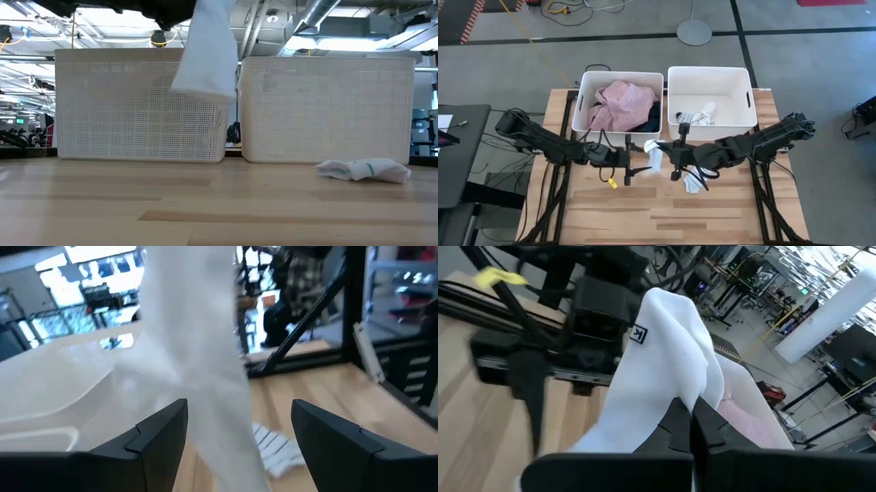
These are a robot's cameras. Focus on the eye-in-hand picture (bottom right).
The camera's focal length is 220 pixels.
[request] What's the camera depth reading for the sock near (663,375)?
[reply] The range from the camera to the sock near (663,375) is 106 mm.
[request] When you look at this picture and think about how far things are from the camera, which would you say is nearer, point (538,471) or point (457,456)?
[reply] Out of point (538,471) and point (457,456), closest to the camera is point (538,471).
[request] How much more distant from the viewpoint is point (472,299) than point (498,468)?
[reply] The extra depth of point (472,299) over point (498,468) is 171 mm.
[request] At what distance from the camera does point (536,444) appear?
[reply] From the lens, point (536,444) is about 185 mm away.
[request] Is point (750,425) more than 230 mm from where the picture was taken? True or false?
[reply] True
